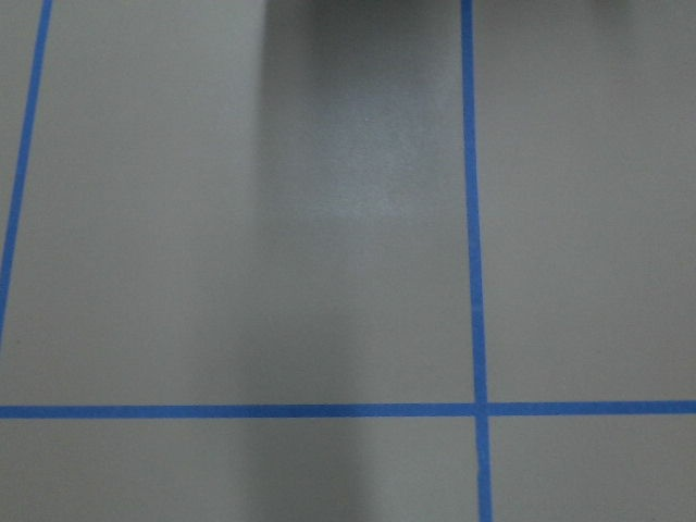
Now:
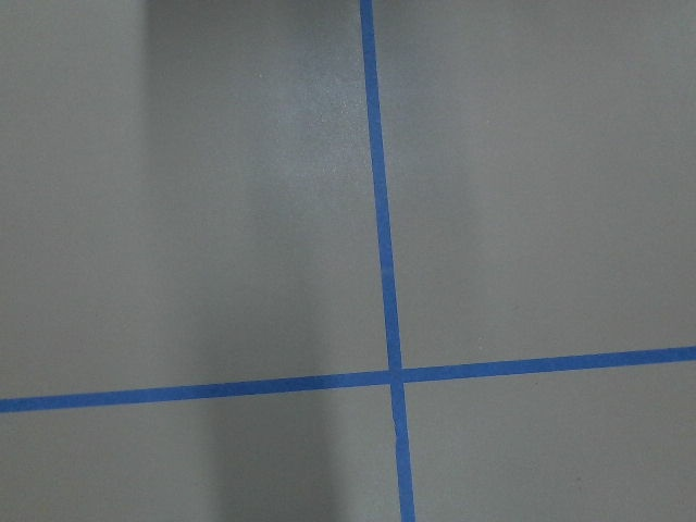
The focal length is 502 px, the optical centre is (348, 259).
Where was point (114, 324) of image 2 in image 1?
[217, 339]
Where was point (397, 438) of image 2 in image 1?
[479, 469]
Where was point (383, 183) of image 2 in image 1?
[476, 225]
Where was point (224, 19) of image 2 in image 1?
[335, 64]
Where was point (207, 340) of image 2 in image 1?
[303, 361]
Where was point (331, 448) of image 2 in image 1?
[415, 473]
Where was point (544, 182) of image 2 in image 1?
[629, 235]
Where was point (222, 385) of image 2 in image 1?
[315, 404]
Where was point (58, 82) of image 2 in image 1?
[178, 111]
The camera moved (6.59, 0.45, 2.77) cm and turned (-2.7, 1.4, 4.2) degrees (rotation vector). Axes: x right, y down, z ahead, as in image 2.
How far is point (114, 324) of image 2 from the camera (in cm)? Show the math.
Same point in image 1: (217, 339)
Lens distortion: small
Without the rotation = (217, 339) rotated by (2.7, -1.4, -4.2) degrees = (210, 325)
Shift in x = 210 − 114 = 96 px
Pixels from centre = 210 − 348 = -138 px
Depth = (focal length × move right − pixels from centre × move ahead) ÷ shift = (502 × 6.59 − (-138) × 2.77) ÷ 96 = (3308.18 − (-382.26)) ÷ 96 = 3690.44 ÷ 96 = 38.4 cm
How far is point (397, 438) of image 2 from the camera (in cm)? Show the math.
Same point in image 1: (479, 469)
Lens distortion: small
Without the rotation = (479, 469) rotated by (2.7, -1.4, -4.2) degrees = (478, 431)
Shift in x = 478 − 397 = 81 px
Pixels from centre = 478 − 348 = 130 px
Depth = (focal length × move right − pixels from centre × move ahead) ÷ shift = (502 × 6.59 − 130 × 2.77) ÷ 81 = (3308.18 − 360.1) ÷ 81 = 2948.08 ÷ 81 = 36.4 cm
